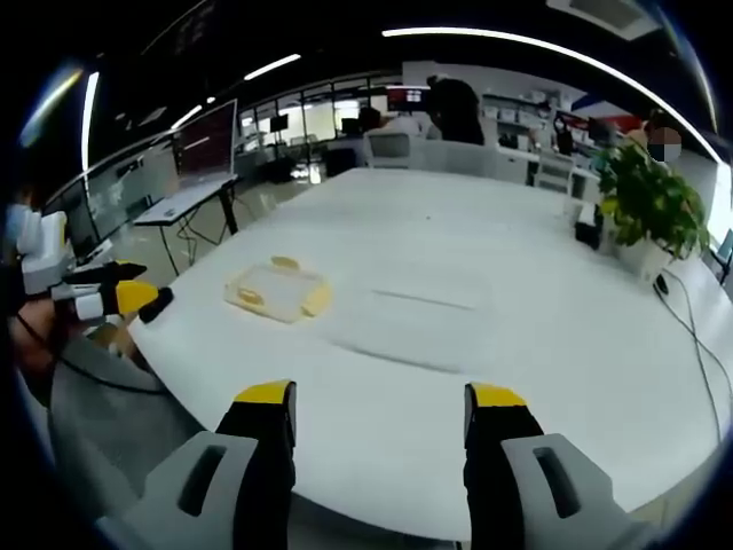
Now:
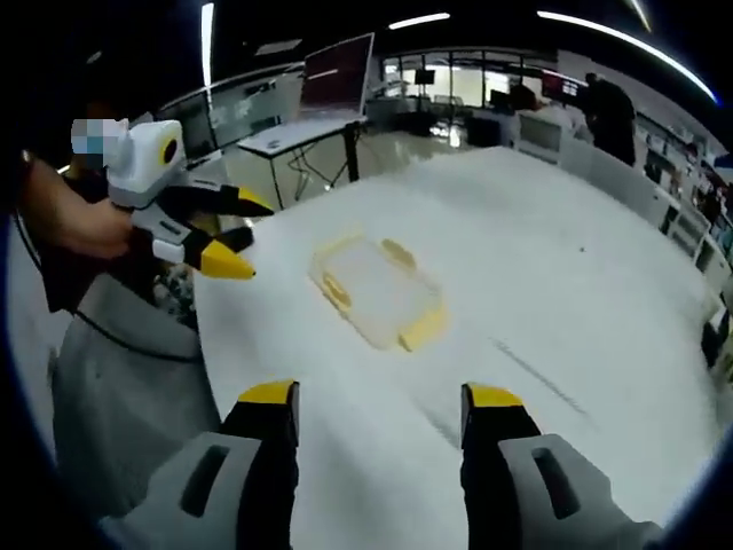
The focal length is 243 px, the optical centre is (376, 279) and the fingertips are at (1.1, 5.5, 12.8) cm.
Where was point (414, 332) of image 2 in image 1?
[312, 303]
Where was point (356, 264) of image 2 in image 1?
[258, 281]
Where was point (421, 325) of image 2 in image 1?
[315, 297]
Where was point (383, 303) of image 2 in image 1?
[285, 296]
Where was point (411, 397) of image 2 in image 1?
[325, 340]
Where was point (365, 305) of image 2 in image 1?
[273, 302]
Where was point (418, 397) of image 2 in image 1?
[330, 338]
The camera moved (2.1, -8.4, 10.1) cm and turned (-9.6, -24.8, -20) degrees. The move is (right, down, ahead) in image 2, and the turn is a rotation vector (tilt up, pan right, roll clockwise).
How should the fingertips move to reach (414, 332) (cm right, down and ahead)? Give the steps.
In image 1: (312, 303)
Lens distortion: small
With the camera's turn undone = (312, 303) rotated by (9.6, 24.8, 20) degrees = (420, 258)
Parallax in y = 258 - 332 = -74 px
Pixels from centre = 258 - 279 = -21 px
Depth = (focal length * move down - pixels from centre * move ahead) / parallax = (243 * (-8.4) - (-21) * 10.1) / (-74) = (-2041.2 - (-212.1)) / (-74) = -1829.1 / (-74) = 24.7 cm
Right of the camera ≈ 3.9 cm
Down from the camera ≈ 5.6 cm
From the fingertips = (right, down, depth) - fingertips = (3.9, 5.6, 24.7) - (1.1, 5.5, 12.8) = (2.8, 0.1, 11.9) cm
Would the fingertips close on that exact spot? no
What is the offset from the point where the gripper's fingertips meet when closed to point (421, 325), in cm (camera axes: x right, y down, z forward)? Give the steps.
In image 1: (315, 297)
Lens distortion: small
With the camera's turn undone = (315, 297) rotated by (9.6, 24.8, 20) degrees = (425, 253)
Parallax in y = 253 - 325 = -72 px
Pixels from centre = 253 - 279 = -26 px
Depth = (focal length * move down - pixels from centre * move ahead) / parallax = (243 * (-8.4) - (-26) * 10.1) / (-72) = (-2041.2 - (-262.6)) / (-72) = -1778.6 / (-72) = 24.7 cm
Right of the camera ≈ 4.8 cm
Down from the camera ≈ 4.9 cm
From the fingertips = (right, down, depth) - fingertips = (4.8, 4.9, 24.7) - (1.1, 5.5, 12.8) = (3.7, -0.6, 11.9) cm
Would the fingertips close on that exact spot? no
